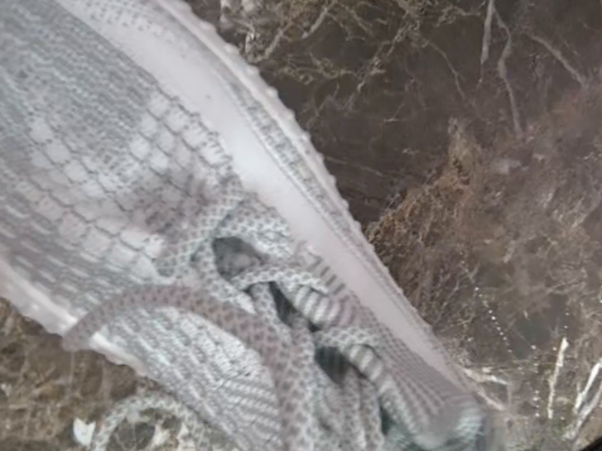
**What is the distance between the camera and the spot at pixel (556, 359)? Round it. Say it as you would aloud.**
twenty-five centimetres

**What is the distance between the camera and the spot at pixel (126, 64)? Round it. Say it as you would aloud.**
fifteen centimetres

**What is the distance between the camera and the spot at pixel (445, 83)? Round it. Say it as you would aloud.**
twenty-three centimetres

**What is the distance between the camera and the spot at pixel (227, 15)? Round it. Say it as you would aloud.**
twenty centimetres

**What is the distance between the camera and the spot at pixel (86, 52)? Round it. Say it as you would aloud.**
fifteen centimetres

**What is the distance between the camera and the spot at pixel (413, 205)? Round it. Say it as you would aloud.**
twenty-three centimetres

